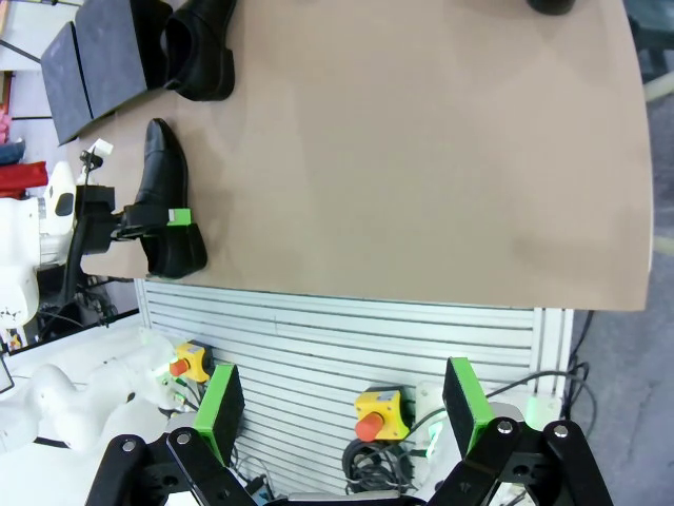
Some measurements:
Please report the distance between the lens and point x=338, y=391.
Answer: 0.707 metres.
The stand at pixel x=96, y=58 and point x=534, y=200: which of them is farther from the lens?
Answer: The stand at pixel x=96, y=58.
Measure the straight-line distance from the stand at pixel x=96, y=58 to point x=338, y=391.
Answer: 0.794 metres.
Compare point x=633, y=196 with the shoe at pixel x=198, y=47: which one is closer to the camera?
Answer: Point x=633, y=196.
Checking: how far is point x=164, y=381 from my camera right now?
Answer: 0.882 metres.
